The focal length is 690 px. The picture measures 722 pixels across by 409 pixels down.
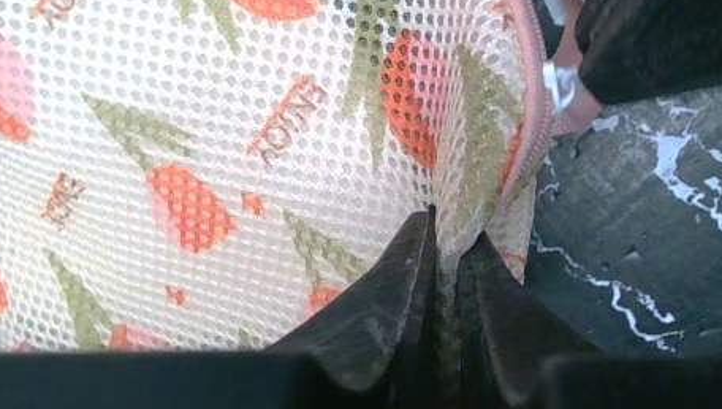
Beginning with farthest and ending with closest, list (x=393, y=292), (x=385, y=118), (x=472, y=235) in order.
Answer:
(x=385, y=118)
(x=472, y=235)
(x=393, y=292)

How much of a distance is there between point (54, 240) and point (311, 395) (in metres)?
0.158

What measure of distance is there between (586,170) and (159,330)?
123mm

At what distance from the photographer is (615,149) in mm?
193

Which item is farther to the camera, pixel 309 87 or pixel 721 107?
pixel 721 107

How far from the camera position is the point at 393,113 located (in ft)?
0.491

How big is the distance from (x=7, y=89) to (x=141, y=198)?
0.040m

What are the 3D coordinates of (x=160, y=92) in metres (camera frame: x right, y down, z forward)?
(-0.045, -0.026, 0.161)

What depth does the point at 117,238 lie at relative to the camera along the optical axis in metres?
0.175

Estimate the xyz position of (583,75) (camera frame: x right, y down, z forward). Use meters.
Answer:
(0.040, -0.023, 0.119)

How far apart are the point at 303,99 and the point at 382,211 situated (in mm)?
30

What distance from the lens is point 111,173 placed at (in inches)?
6.65

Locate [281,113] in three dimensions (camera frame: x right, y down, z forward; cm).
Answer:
(-1.7, -2.0, 15.5)

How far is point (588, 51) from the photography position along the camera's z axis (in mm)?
120

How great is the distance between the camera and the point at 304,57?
153mm

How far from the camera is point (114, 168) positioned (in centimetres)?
16.8

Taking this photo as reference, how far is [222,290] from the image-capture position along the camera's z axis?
6.68 inches

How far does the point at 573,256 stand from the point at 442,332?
98mm

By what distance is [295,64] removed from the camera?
0.153 m

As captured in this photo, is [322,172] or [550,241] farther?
[550,241]

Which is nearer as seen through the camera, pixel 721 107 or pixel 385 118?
pixel 385 118

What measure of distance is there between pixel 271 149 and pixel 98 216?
0.048m

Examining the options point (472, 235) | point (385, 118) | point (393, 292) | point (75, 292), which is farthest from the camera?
point (75, 292)
